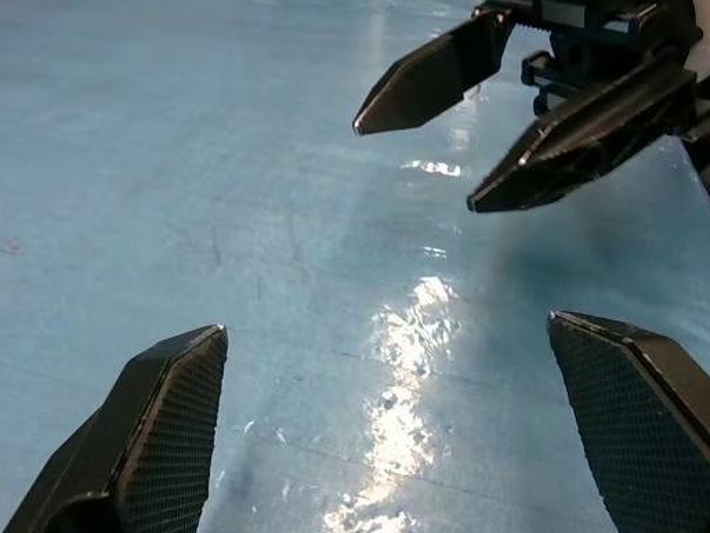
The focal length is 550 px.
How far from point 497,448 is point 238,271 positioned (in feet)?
0.357

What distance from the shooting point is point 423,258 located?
0.217 m

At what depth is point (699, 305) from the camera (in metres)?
0.211

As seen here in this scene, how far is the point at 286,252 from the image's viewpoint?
215 mm

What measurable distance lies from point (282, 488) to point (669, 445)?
98mm

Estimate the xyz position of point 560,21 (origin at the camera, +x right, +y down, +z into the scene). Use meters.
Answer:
(0.071, -0.085, 0.189)

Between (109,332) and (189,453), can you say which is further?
(109,332)

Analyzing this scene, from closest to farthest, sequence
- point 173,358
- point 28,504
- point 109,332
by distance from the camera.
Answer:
point 28,504
point 173,358
point 109,332

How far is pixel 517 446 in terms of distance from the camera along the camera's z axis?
6.04 inches

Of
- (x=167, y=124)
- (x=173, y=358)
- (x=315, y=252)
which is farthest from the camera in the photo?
(x=167, y=124)

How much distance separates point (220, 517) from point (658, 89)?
0.167 metres

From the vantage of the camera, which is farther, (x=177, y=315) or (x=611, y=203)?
(x=611, y=203)

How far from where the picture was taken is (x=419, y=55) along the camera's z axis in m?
0.198

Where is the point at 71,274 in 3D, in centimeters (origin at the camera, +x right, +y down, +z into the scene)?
(-10.4, 0.3, 19.5)

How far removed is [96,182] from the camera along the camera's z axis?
0.244 metres

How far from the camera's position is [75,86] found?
33.0 cm

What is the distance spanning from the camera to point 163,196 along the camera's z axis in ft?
0.783

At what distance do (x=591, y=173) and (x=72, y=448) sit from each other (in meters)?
0.146

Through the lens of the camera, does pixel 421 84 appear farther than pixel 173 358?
Yes

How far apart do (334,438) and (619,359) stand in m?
0.090

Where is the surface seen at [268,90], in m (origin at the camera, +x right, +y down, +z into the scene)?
(-0.054, -0.110, 0.339)

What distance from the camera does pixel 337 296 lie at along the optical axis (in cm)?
19.7
